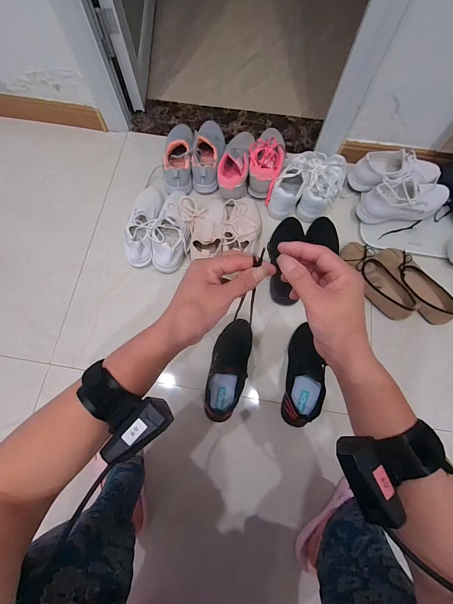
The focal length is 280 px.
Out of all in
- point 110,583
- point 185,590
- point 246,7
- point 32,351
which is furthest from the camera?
point 246,7

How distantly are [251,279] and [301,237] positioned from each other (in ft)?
1.841

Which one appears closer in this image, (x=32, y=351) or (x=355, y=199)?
(x=32, y=351)

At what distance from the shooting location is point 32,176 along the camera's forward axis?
871mm

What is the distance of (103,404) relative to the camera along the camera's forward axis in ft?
0.884

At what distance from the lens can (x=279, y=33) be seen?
113.9cm

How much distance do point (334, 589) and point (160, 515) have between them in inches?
16.34

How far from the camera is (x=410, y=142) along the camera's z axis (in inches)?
32.49

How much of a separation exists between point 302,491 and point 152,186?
896 mm

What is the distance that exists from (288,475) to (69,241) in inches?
33.36

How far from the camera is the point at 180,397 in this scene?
2.289ft

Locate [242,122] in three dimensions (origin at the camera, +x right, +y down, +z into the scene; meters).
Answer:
(0.054, -0.602, 0.952)

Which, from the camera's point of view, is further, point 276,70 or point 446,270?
point 276,70

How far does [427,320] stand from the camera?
28.57 inches

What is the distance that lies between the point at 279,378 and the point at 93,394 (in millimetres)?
527

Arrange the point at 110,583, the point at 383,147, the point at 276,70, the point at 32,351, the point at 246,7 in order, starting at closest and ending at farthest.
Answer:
the point at 110,583 → the point at 32,351 → the point at 383,147 → the point at 276,70 → the point at 246,7

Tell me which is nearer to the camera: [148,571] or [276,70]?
[148,571]

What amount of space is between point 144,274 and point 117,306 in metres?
0.112

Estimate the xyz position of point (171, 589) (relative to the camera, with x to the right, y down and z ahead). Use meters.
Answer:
(-0.113, 0.589, 0.583)

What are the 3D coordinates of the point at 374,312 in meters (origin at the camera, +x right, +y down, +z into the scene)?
(0.394, 0.028, 0.755)

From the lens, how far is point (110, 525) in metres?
0.350

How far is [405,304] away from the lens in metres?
0.722

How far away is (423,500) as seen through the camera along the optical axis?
24.2cm
